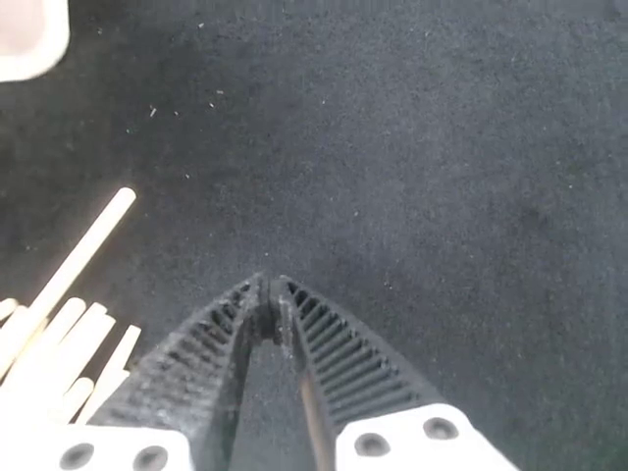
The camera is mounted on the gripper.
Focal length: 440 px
closer to camera: point [543, 138] or point [38, 418]?
[1] point [38, 418]
[2] point [543, 138]
=> 1
How much distance separates the camera from point [506, 284]?
[1] 93 mm
[2] 155 mm
[3] 55 mm
=> 2
Less than 400 mm from the camera: is that where point [347, 49] is?
[1] No
[2] Yes
=> 2
Tell me the distance from the viewpoint to point [234, 24].
[1] 92 mm
[2] 48 mm
[3] 176 mm
=> 3
